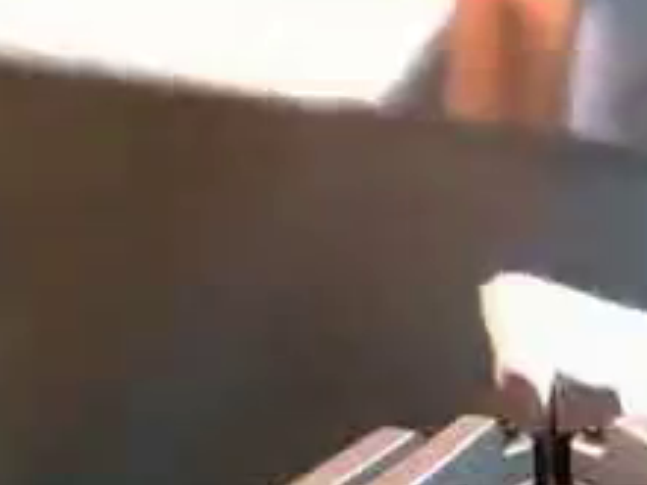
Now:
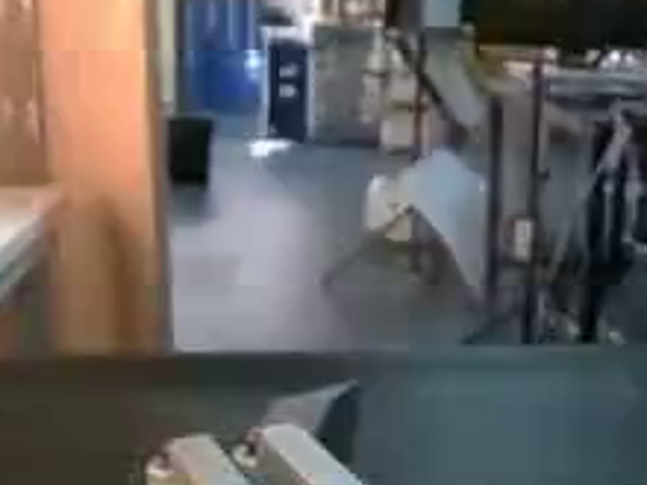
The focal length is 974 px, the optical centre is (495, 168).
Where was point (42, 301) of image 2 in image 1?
[439, 74]
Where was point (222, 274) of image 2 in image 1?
hidden
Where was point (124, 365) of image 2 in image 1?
[616, 155]
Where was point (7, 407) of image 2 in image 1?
[519, 176]
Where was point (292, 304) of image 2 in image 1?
[593, 118]
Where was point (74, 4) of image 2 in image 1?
out of view
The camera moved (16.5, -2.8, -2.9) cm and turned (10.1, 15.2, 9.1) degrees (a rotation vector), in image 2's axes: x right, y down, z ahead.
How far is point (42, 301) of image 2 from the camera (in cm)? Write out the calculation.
Match in image 1: (439, 74)
Lens distortion: small
With the camera's turn undone = (439, 74) rotated by (-10.1, -15.2, -9.1) degrees = (169, 278)
Disparity in x = 169 − 42 = 127 px
Pixels from centre = 169 − 495 = -326 px
Depth = (focal length × move right − pixels from centre × move ahead) ÷ disparity = (974 × 16.5 − (-326) × (-2.9)) ÷ 127 = (16071 − 945.4) ÷ 127 = 15125.6 ÷ 127 = 119.1 cm
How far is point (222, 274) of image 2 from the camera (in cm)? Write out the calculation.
Match in image 1: hidden, so can't triangulate
Depth ≈ 361.5 cm
